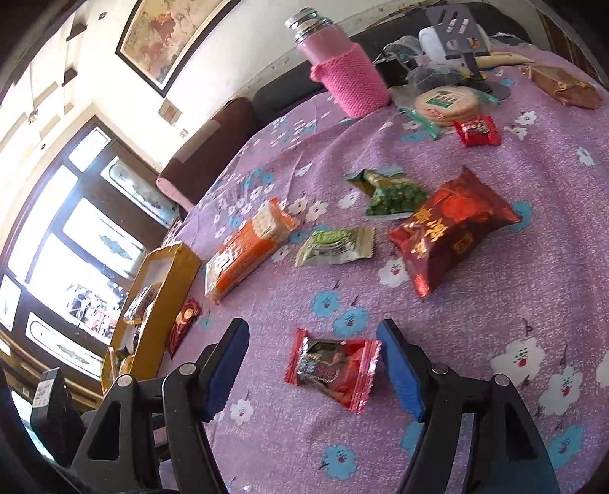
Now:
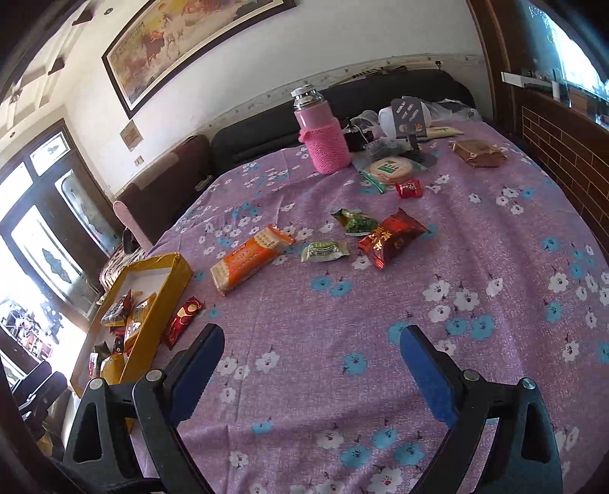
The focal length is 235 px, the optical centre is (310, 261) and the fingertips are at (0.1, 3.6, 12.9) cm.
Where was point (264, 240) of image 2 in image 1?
[261, 225]
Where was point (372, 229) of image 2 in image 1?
[415, 209]
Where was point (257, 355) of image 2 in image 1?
[233, 397]
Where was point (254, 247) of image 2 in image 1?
[249, 235]
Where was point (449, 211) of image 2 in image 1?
[548, 175]
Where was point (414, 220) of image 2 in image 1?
[490, 193]
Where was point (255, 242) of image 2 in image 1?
[252, 227]
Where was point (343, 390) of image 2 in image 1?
[314, 488]
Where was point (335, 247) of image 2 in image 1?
[348, 241]
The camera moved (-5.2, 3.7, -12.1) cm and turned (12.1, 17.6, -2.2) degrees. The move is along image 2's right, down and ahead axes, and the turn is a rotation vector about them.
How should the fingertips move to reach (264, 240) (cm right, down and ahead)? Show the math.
Match in image 1: (261, 225)
Lens distortion: small
With the camera's turn undone = (261, 225) rotated by (-12.1, -17.6, 2.2) degrees = (179, 270)
Disparity in x = 179 − 264 = -85 px
Pixels from centre = 179 − 310 = -131 px
Depth = (focal length × move right − pixels from centre × move ahead) / disparity = (235 × (-5.2) − (-131) × (-12.1)) / (-85) = (-1222 − 1585.1) / (-85) = -2807.1 / (-85) = 33.0 cm
Right of the camera = (x − centre x) × depth / focal length = (264 − 310) × 33.0 / 235 = -6.5 cm
Down from the camera = (y − centre y) × depth / focal length = (240 − 261) × 33.0 / 235 = -2.9 cm
Offset = (right, down, depth) − fingertips = (-6.5, -2.9, 33.0) − (0.1, 3.6, 12.9) = (-6.6, -6.5, 20.1) cm
Between the fingers? no
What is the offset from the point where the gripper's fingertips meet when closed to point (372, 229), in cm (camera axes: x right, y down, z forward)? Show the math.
Match in image 1: (415, 209)
Lens distortion: too large to triangulate
Depth by eye ≈ 28.0 cm
Right of the camera ≈ 7.6 cm
Down from the camera ≈ -3.9 cm
Offset = (right, down, depth) − fingertips = (7.6, -3.9, 28.0) − (0.1, 3.6, 12.9) = (7.5, -7.5, 15.1) cm
Between the fingers? no
